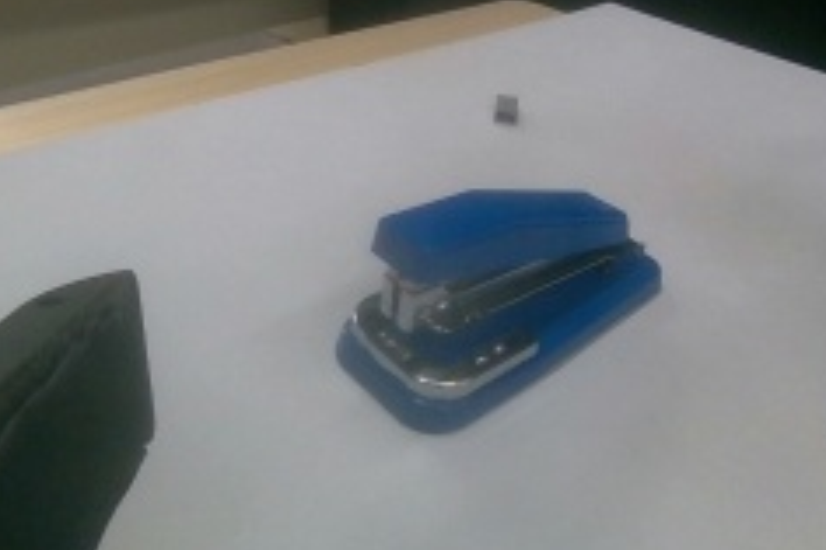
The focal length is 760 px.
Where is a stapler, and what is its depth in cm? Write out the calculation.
Pixel: (516, 275)
Edges: (351, 371), (601, 204)
Apparent span = √((601 − 351)² + (371 − 204)²) = 301 px
Physical span ≈ 11.2 cm
Depth = focal length × physical span ÷ apparent span = 760 × 11.2 ÷ 301 = 28.3 cm
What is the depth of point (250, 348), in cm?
26.7
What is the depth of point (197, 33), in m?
1.67
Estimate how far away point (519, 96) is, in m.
0.47
